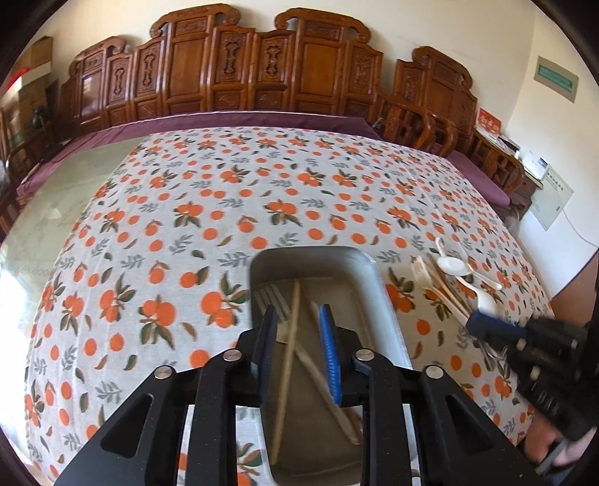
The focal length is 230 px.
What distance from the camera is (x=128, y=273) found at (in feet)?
0.750

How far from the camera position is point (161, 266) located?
244 mm

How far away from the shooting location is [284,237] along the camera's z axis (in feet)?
0.987

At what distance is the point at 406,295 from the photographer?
266 mm

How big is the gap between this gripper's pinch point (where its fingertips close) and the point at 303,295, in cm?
11.6

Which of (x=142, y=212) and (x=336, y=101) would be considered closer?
(x=142, y=212)

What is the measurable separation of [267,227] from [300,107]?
1.051m

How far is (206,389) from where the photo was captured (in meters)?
0.060

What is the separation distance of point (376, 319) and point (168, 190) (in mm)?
369

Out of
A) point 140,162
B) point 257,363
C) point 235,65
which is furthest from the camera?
point 235,65

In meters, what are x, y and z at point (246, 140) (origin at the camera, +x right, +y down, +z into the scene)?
(-0.126, -0.271, 0.488)

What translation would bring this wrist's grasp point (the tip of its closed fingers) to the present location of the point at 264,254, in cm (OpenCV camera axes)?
(-3.1, -3.5, 8.0)

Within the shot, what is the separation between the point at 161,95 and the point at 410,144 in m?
1.285

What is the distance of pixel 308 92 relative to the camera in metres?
1.000

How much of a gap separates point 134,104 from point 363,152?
1298 mm

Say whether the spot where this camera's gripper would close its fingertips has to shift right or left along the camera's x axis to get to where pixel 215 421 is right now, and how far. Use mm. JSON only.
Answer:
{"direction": "left", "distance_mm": 23}

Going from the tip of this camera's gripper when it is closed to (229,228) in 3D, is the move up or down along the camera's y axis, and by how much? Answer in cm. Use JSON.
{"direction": "up", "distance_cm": 6.9}

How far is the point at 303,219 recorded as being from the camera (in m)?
0.328

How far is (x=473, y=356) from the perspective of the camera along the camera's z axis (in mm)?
214

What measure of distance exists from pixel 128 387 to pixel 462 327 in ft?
1.305

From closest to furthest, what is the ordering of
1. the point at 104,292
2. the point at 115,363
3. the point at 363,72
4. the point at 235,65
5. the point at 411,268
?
1. the point at 115,363
2. the point at 104,292
3. the point at 411,268
4. the point at 235,65
5. the point at 363,72

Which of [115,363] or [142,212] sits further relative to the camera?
[142,212]

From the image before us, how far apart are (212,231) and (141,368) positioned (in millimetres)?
193

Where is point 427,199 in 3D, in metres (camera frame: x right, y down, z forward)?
(0.278, -0.120, 0.434)

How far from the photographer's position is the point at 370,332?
0.223 m

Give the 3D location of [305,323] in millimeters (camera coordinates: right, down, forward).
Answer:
(6, 70, 226)

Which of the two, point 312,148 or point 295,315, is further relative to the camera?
point 312,148
